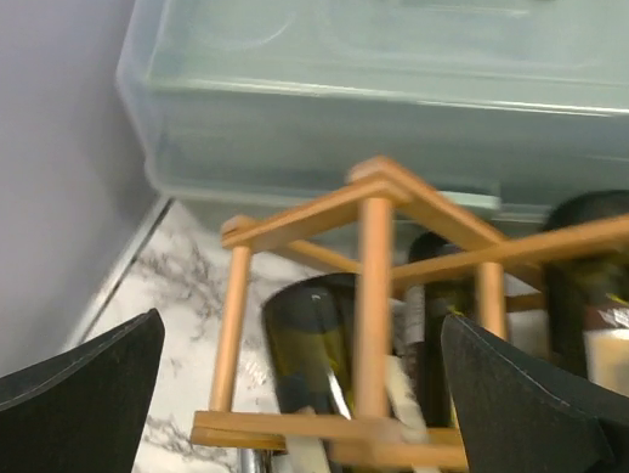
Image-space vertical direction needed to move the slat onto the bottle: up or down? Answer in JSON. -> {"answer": "down"}
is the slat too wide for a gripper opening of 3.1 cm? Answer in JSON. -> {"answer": false}
